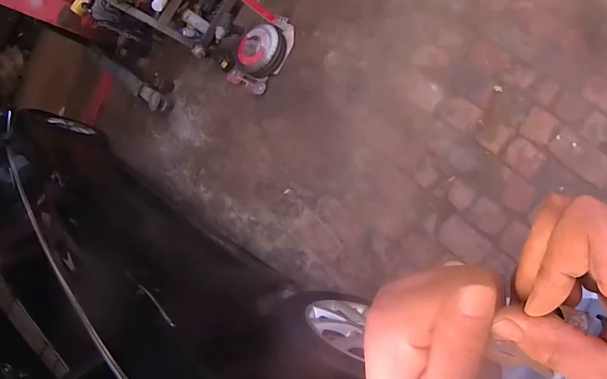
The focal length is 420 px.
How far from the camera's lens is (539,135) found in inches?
50.41

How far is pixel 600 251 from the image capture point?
0.370ft

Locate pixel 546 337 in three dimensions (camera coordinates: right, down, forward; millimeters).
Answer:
(90, 59, 136)

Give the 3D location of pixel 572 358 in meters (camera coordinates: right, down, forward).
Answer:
(0.100, 0.068, 0.130)

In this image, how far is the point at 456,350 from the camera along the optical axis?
0.153 meters

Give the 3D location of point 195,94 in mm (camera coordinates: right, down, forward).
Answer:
(-635, -522, 2309)

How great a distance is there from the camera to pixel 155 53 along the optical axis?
2.543 metres

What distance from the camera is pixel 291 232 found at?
181.9 centimetres

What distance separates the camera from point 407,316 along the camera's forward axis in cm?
16.2

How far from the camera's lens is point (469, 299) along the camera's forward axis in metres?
0.144

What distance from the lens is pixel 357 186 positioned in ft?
5.301

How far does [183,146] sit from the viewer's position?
2.309 m
